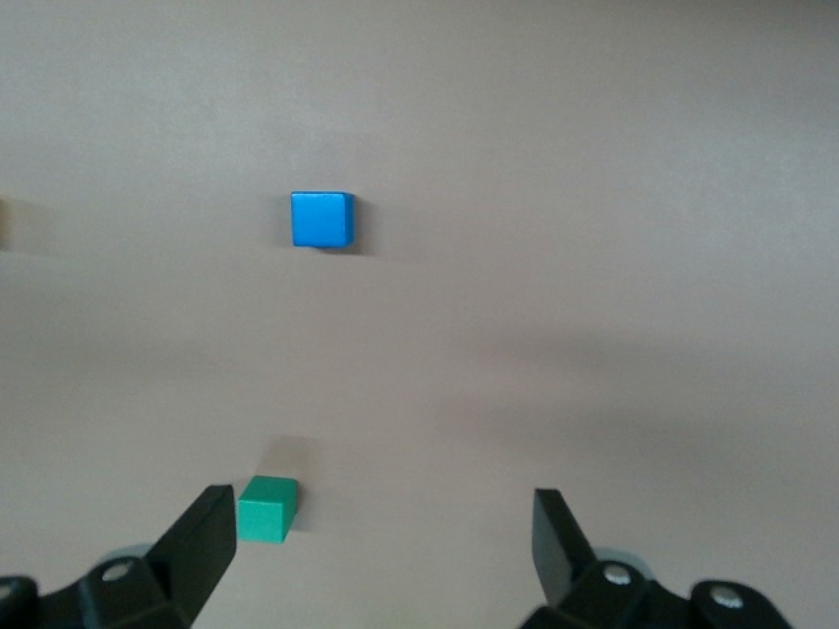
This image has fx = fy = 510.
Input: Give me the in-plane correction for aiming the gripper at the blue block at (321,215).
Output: Slide 8.0 cm to the left and 11.7 cm up.
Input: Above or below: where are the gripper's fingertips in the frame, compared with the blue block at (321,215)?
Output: In the frame, the gripper's fingertips are below the blue block at (321,215).
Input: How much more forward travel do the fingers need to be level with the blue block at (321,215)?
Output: 32.2 cm from the fingertips.
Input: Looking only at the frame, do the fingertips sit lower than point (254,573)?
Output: No.
